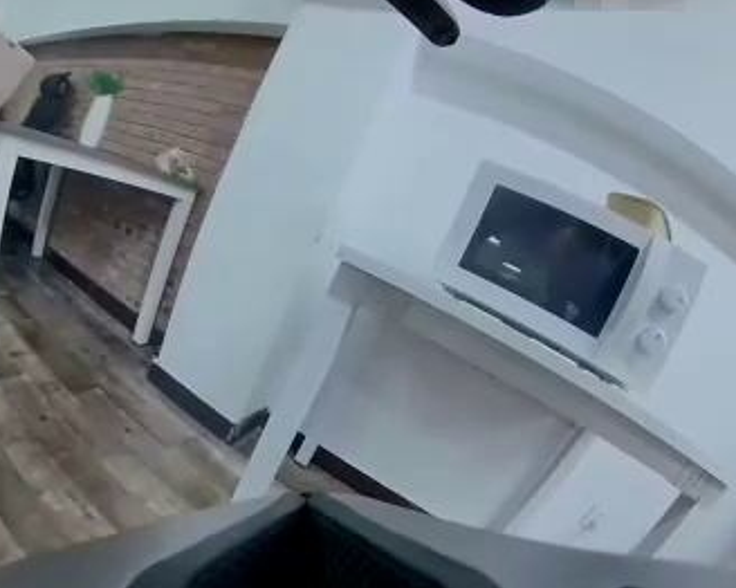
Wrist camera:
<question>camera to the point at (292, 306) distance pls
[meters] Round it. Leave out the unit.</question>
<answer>0.99</answer>
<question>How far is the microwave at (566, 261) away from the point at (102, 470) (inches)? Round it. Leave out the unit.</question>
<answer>46</answer>
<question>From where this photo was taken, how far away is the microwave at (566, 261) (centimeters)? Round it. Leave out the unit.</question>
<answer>55</answer>
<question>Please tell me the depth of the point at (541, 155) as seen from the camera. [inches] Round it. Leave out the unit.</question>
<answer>39</answer>
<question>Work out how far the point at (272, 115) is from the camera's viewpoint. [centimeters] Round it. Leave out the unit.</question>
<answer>98</answer>
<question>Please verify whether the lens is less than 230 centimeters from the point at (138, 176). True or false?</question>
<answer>true</answer>
